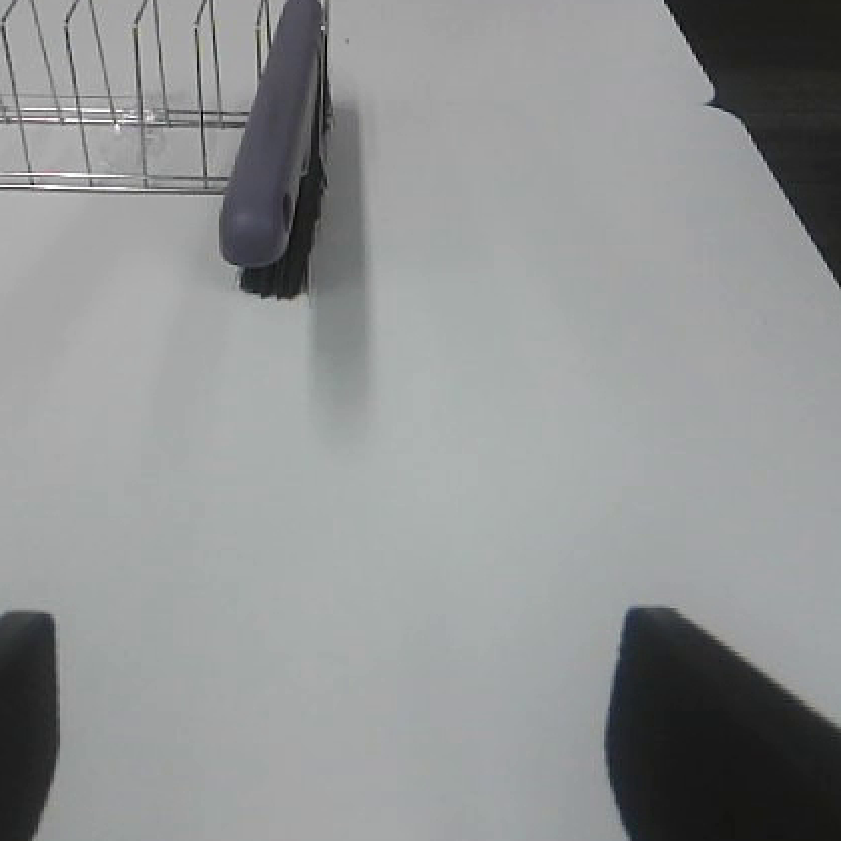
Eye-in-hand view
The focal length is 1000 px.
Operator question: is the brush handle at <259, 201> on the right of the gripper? no
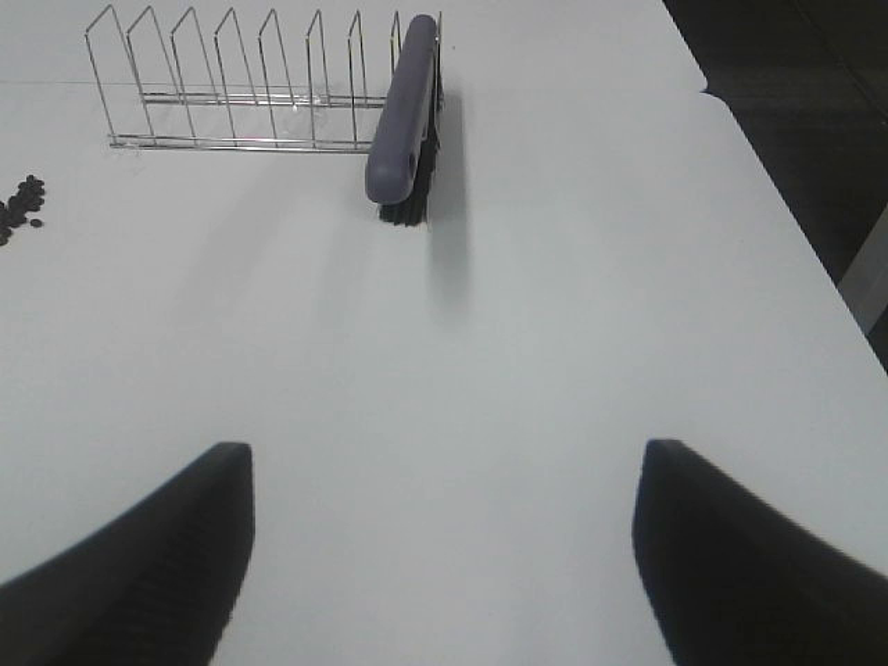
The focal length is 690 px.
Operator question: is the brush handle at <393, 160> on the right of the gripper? no
